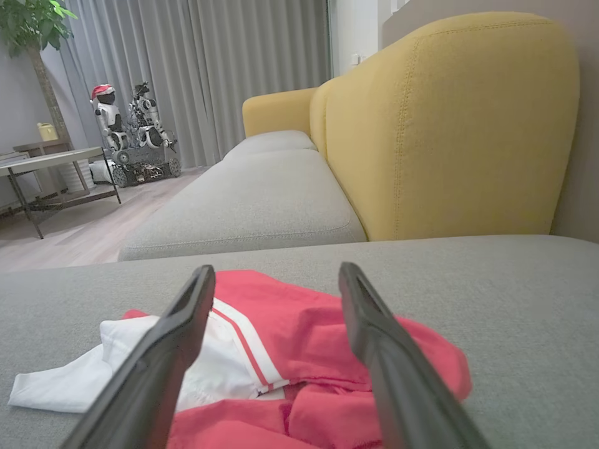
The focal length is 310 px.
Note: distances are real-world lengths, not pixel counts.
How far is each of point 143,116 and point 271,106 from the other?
1.446 m

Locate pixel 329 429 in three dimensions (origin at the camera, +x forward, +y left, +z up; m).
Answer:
(0.163, -0.017, -0.114)

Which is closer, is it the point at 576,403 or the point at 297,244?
the point at 576,403

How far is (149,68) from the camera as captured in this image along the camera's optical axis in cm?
343.5

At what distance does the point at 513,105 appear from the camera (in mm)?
499

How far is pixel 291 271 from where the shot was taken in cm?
38.5

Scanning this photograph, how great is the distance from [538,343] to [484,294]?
7.2cm

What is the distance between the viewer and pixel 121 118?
335.5cm

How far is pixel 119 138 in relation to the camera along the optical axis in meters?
3.296

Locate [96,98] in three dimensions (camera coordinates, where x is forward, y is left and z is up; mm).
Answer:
(3207, 2183, 1367)

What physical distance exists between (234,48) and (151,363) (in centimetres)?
391.8

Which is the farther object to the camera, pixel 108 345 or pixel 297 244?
pixel 297 244

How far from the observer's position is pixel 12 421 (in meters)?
0.200

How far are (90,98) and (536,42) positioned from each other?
13.875ft

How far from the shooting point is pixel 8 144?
2517 millimetres

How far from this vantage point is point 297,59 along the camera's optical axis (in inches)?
136.11
